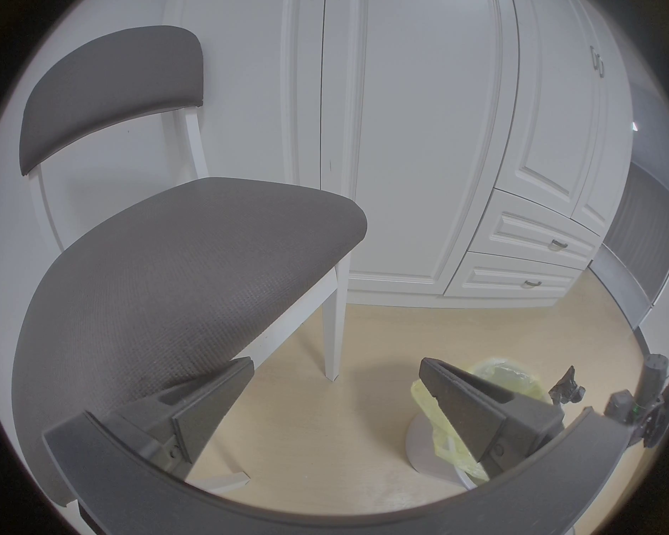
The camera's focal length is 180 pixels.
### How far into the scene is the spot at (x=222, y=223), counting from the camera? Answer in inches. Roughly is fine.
5 inches

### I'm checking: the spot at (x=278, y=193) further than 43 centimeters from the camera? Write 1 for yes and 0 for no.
0

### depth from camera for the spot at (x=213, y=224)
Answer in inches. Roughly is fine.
5 inches

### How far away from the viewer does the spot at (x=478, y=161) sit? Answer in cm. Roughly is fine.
30 centimeters

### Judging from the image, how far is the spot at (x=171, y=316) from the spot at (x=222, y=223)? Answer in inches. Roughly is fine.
4 inches

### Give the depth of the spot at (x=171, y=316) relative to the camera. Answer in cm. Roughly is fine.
6 centimeters

